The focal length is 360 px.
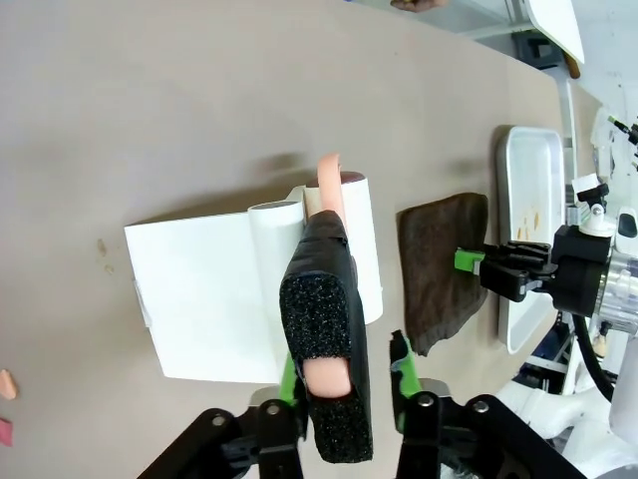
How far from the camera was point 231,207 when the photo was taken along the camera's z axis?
23.8cm

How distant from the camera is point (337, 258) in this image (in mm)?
109

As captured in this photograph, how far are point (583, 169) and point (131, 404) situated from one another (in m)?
2.130

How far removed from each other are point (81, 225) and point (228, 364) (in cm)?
12.1

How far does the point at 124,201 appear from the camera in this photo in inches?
7.61

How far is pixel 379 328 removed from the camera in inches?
13.55

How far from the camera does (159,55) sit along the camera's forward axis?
191 mm

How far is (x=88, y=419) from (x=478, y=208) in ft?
1.489

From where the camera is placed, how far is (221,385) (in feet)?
0.810

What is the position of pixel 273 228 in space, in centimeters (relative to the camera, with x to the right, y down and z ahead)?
(-2.0, -0.8, 16.2)

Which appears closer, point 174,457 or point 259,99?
point 174,457

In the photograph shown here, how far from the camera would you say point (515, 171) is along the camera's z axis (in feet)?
1.655

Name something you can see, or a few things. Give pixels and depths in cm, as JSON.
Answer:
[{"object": "handle", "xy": [324, 329], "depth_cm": 10.2}]

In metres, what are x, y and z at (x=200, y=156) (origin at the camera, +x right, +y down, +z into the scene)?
(-0.076, -0.057, 0.220)

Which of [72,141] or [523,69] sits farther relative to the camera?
[523,69]

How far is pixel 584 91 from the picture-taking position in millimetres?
1626

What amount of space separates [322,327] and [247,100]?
0.615ft

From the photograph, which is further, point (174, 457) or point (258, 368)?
point (258, 368)
